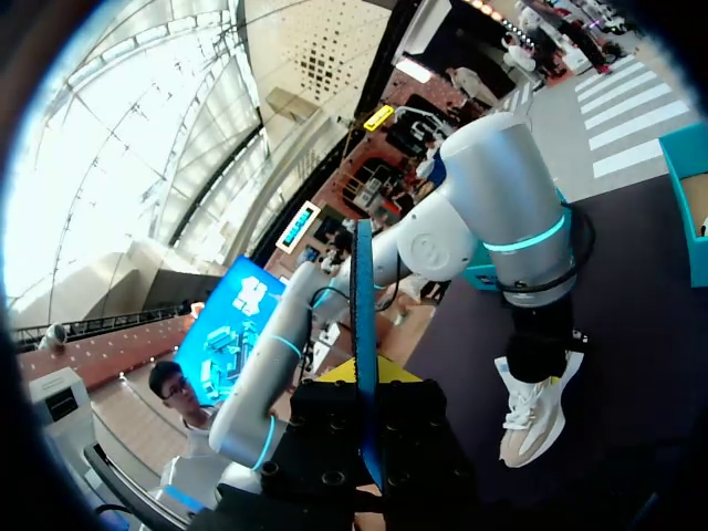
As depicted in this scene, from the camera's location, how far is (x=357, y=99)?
5.295 metres

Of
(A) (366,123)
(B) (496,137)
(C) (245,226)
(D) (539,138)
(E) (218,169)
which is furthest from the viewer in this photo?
(C) (245,226)

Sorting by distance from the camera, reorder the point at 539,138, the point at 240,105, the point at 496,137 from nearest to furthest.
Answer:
the point at 496,137, the point at 539,138, the point at 240,105

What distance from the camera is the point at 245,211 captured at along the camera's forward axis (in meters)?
5.789

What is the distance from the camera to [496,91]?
4058mm

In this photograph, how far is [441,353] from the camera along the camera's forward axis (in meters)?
0.801

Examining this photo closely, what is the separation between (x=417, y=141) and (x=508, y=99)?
9.221ft

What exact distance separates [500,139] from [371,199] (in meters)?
5.644

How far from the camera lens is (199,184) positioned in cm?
430.2

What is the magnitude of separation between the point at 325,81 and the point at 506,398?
23.170 feet

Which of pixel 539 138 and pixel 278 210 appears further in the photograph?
pixel 278 210

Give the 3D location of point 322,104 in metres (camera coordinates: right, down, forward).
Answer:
(-1.351, -4.828, 5.351)

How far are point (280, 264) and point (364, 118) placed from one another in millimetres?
5060

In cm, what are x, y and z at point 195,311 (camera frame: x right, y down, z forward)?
(-396.7, 89.1, 417.9)

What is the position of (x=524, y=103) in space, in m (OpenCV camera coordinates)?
(3.093, -3.362, 2.920)

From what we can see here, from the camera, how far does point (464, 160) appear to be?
0.178 meters

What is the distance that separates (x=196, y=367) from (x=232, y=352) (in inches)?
11.52

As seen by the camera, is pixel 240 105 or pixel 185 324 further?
pixel 240 105

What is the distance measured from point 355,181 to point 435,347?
660.8cm

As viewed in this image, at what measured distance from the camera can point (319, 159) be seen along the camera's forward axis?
6.700m

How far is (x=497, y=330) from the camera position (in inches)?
24.34

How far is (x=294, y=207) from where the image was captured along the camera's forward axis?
687.5cm
